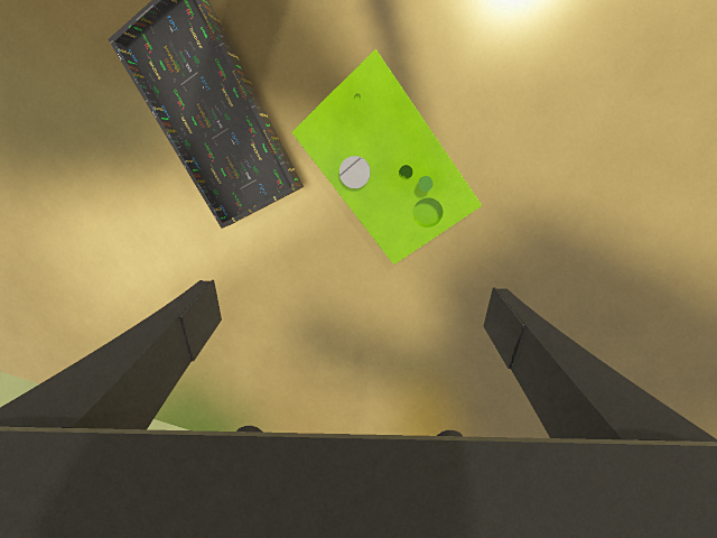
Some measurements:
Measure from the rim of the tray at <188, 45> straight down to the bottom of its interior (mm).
17
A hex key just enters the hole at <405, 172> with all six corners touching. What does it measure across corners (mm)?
17
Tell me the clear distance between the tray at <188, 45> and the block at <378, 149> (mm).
29
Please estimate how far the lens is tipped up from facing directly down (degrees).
23
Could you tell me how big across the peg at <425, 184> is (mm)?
16
